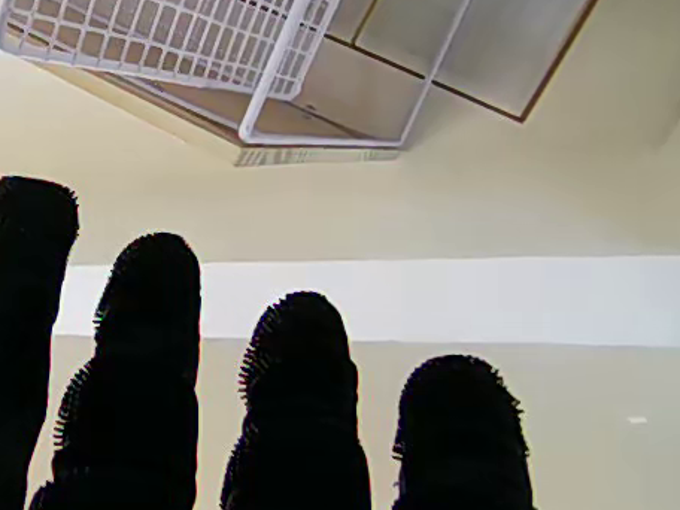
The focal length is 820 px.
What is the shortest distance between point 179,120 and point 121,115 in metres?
0.31

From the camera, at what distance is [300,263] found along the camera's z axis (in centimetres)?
55.3

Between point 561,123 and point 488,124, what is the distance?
3.9 centimetres

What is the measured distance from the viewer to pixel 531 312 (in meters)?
0.53

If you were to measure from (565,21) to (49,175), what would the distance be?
14.15 inches

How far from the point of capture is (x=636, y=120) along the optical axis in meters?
0.52

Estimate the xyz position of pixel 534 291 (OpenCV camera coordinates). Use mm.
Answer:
(105, 20, 528)

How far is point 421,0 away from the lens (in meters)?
0.54

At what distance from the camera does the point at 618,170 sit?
0.52m

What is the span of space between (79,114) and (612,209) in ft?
1.17

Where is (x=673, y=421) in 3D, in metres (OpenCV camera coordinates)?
(0.170, 0.088, 0.520)

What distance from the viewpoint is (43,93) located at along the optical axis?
1.986ft

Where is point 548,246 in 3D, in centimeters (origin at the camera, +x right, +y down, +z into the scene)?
(11.2, -0.6, 52.8)

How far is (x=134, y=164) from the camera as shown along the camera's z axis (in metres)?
0.58

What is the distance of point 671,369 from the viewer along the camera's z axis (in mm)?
519

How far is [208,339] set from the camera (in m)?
0.56
